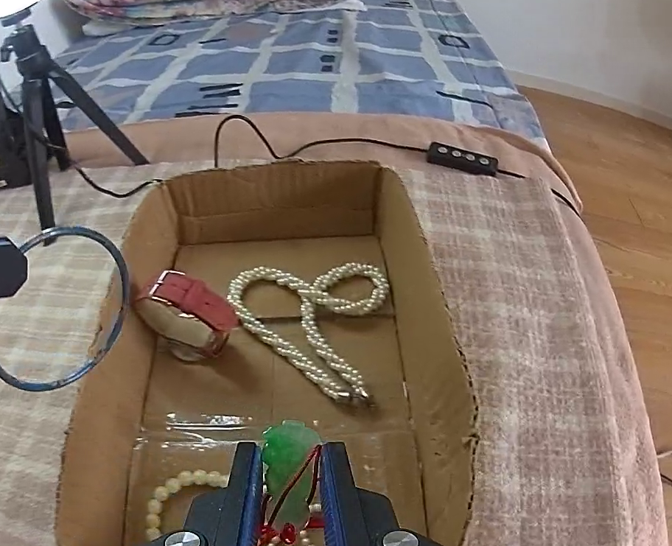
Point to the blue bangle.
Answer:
[54, 311]

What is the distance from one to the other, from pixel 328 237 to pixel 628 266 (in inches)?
30.74

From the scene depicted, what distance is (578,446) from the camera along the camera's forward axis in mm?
221

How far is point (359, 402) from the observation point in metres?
0.240

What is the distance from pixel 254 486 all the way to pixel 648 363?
2.613ft

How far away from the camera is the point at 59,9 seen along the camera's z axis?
2.804 ft

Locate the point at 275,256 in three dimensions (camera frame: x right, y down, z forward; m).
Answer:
(-0.042, -0.012, 0.321)

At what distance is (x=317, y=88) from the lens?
22.96 inches

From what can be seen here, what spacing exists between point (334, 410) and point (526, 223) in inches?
9.12

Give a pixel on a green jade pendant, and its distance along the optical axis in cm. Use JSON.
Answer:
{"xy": [289, 462], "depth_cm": 11.0}

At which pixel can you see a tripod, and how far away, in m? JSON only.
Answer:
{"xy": [39, 93], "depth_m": 0.312}

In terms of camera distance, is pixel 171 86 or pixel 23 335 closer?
pixel 23 335

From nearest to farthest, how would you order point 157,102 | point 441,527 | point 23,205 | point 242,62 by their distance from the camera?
point 441,527, point 23,205, point 157,102, point 242,62

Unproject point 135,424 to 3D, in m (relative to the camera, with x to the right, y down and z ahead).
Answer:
(-0.109, 0.081, 0.221)

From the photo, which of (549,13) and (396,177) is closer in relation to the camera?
(396,177)

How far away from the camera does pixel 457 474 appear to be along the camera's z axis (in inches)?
6.90

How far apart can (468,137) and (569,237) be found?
17.3 centimetres

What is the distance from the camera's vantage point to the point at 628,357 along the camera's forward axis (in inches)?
11.36

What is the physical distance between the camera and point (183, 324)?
258 mm

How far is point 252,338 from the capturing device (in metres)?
0.271

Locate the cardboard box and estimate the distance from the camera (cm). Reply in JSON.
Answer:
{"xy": [441, 325], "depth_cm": 21.4}
